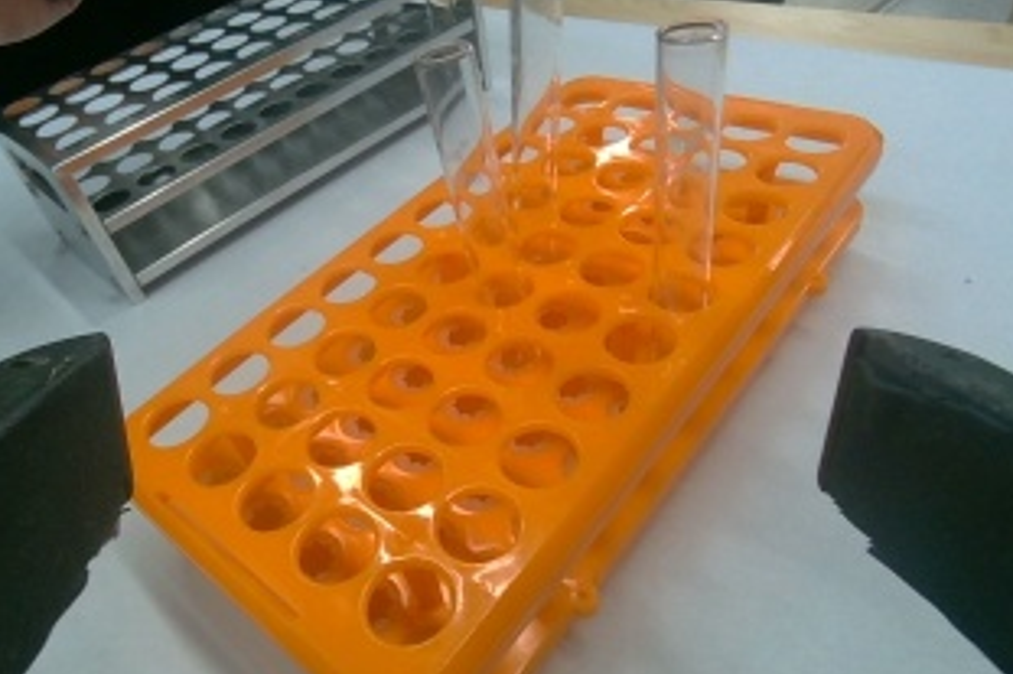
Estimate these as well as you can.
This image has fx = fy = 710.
If the test tube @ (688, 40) had to be moved to sit on the centre marker, should it go right or left? left
Which side edge, left or right, would the test tube leave the frame through if it took the shortest horizontal path out? right
